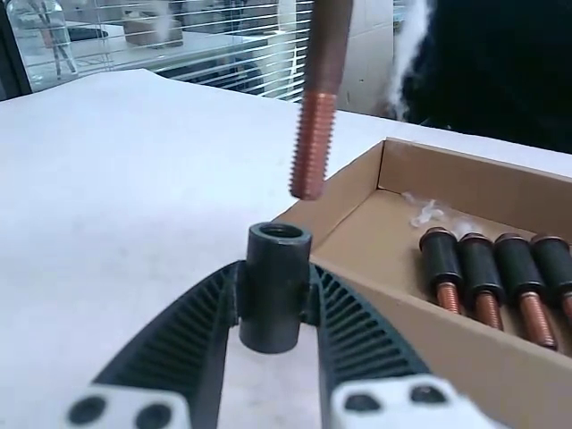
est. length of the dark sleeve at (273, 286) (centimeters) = 4.1
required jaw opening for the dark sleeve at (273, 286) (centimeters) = 2.2
